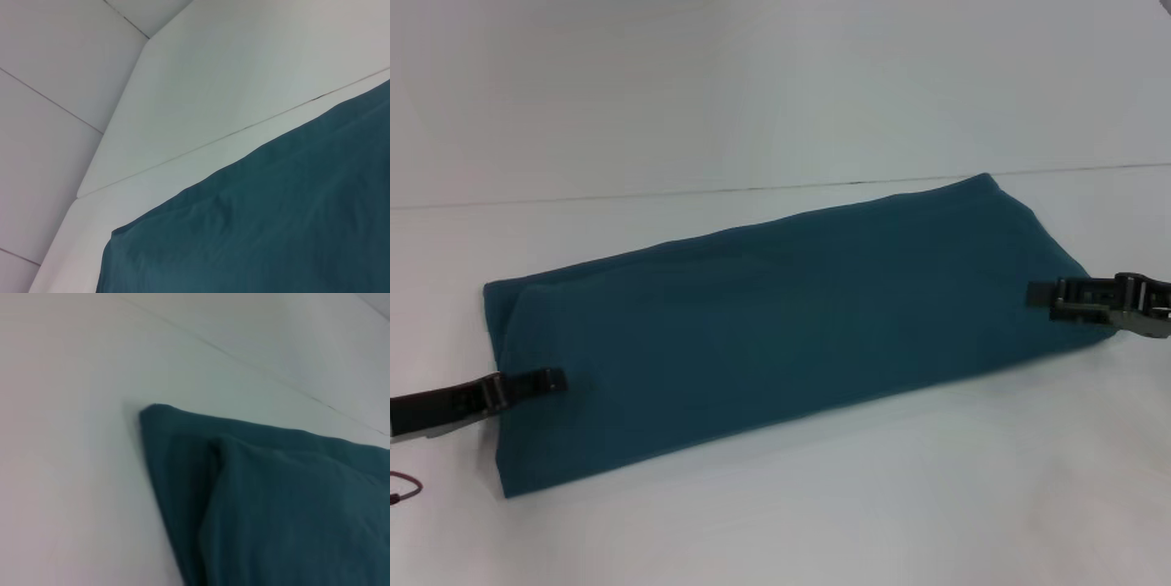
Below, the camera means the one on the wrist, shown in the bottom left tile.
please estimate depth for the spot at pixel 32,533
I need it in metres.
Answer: 0.160 m.
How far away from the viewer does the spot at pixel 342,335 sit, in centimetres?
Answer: 64.6 cm.
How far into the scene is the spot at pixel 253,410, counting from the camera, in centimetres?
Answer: 33.1 cm.
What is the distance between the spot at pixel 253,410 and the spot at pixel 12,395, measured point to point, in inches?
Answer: 8.0 in.
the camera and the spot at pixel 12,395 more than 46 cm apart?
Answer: No.
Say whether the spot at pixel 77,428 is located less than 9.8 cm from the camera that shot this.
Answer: No.
